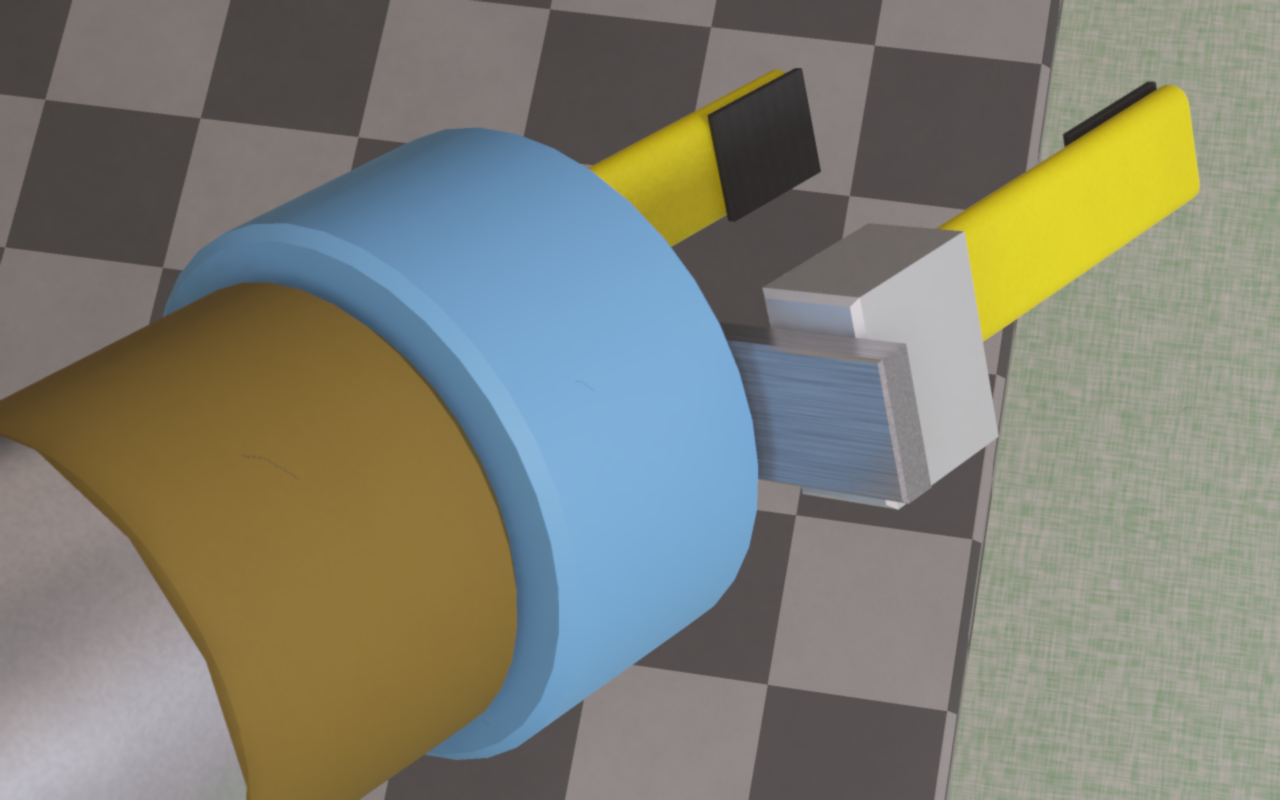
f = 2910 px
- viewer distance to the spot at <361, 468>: 0.34 meters
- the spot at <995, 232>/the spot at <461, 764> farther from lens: The spot at <461, 764>
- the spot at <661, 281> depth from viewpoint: 0.37 meters
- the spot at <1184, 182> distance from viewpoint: 0.44 meters
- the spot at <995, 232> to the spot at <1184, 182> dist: 0.05 meters
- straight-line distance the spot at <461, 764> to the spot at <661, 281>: 0.37 meters
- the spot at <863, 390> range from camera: 0.36 meters
